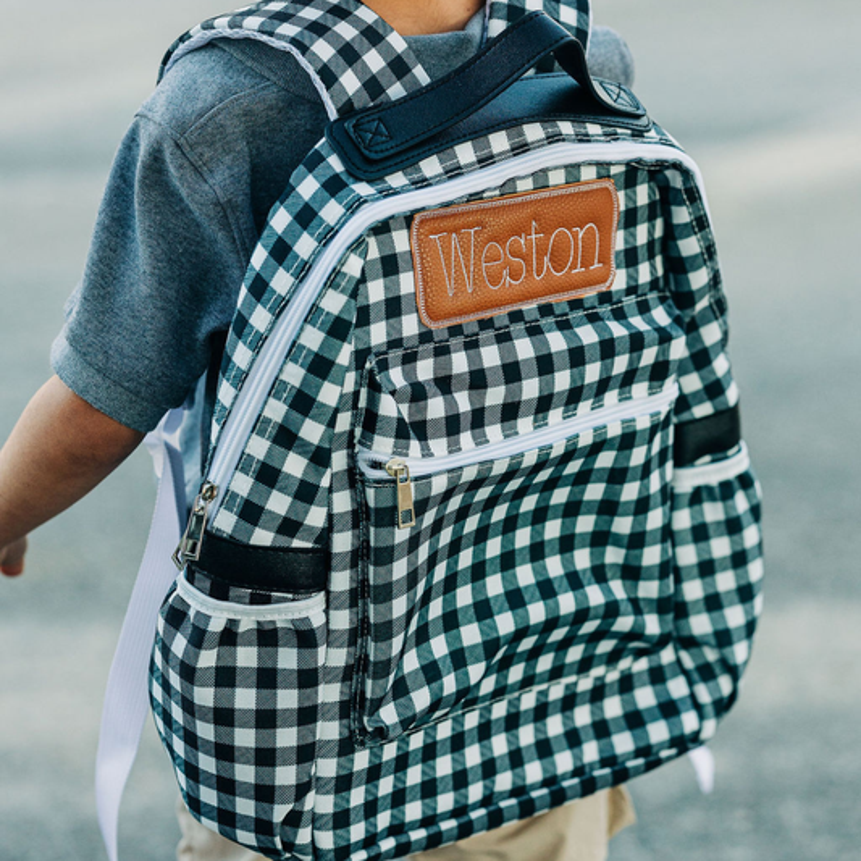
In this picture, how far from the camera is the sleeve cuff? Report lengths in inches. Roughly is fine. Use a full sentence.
In camera coordinates, the sleeve cuff has a depth of 39 inches.
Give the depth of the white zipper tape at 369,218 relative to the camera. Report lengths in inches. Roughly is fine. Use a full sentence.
The depth at the white zipper tape at 369,218 is 37 inches.
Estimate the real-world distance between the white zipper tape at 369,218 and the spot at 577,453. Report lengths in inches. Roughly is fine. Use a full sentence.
A straight line from the white zipper tape at 369,218 to the spot at 577,453 would be 8 inches long.
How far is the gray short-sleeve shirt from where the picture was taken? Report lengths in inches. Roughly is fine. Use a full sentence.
In this image, the depth of the gray short-sleeve shirt is roughly 38 inches.
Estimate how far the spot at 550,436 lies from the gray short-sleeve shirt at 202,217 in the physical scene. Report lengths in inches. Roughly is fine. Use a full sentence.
The 3D distance between the gray short-sleeve shirt at 202,217 and the spot at 550,436 comes to 9 inches.
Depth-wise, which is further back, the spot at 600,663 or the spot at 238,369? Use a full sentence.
When the spot at 600,663 and the spot at 238,369 are compared by camera distance, the farther is the spot at 600,663.
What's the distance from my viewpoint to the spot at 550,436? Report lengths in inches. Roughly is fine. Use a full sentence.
The spot at 550,436 sits 41 inches from the camera.
